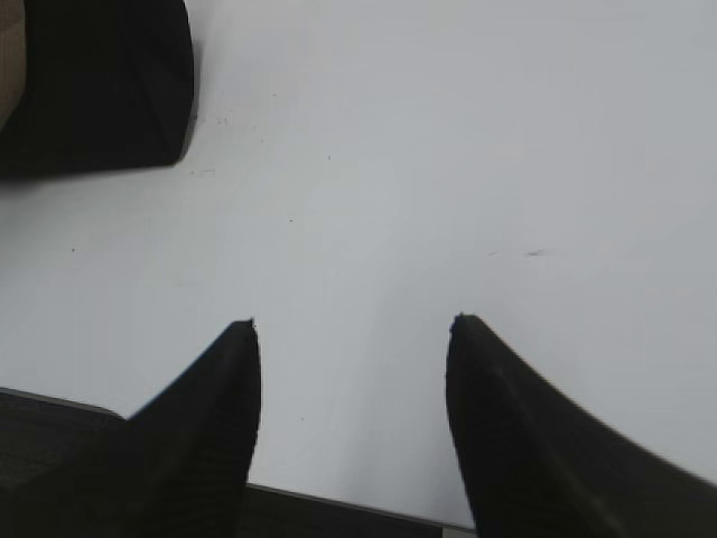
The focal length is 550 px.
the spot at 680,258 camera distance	0.374 meters
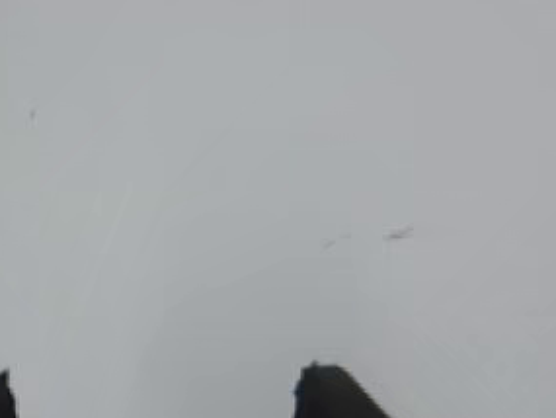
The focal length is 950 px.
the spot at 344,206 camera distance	0.402 meters
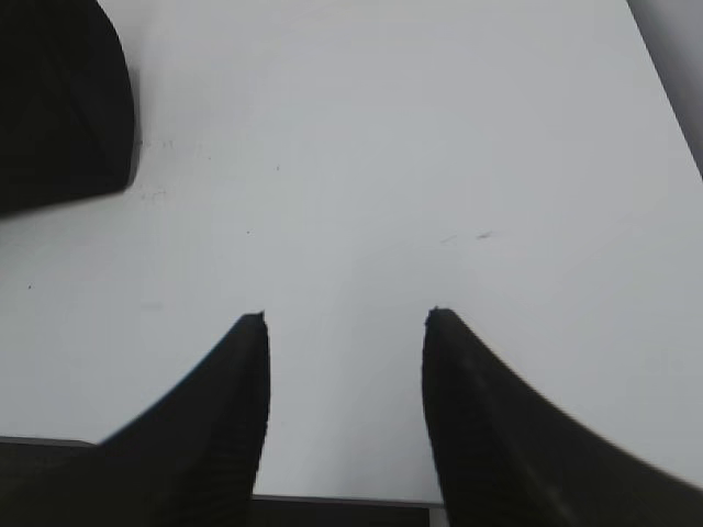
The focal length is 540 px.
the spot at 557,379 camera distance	0.334 meters
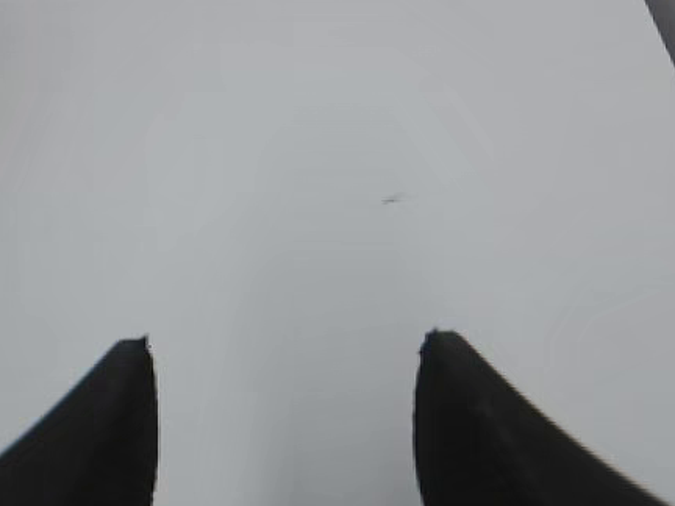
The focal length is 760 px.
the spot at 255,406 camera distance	0.337 meters
